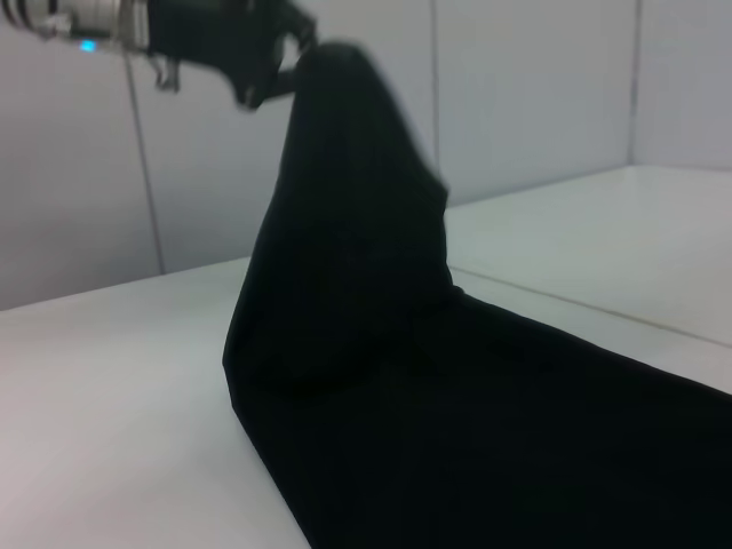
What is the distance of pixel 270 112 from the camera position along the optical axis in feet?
2.802

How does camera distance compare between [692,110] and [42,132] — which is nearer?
[42,132]

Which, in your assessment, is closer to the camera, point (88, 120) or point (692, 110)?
point (88, 120)

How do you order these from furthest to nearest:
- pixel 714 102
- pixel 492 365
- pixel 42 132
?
1. pixel 714 102
2. pixel 42 132
3. pixel 492 365

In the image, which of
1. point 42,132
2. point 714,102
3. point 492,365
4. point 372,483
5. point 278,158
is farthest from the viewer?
point 714,102

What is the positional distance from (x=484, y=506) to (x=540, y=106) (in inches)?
34.19

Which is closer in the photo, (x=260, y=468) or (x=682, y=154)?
(x=260, y=468)

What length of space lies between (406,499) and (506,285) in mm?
341

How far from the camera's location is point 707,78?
3.520 feet

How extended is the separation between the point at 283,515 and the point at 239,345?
189 millimetres

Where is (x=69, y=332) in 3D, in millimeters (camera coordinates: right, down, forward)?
(-270, 50, 621)

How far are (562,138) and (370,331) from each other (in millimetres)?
729

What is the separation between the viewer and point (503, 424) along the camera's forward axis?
0.385 m

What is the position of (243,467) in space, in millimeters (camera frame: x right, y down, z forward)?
(-71, 104, 378)

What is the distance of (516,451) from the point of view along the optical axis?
0.358 metres

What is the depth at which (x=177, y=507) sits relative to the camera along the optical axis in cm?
34.9

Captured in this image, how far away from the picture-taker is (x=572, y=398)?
16.10 inches

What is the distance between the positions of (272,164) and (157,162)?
0.142 metres

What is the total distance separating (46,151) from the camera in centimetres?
73.9

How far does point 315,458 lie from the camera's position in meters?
0.367

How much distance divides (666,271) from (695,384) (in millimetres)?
242

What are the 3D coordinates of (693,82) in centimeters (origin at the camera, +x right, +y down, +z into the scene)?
(50.0, -30.1, 109.2)

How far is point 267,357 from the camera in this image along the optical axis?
1.592 ft
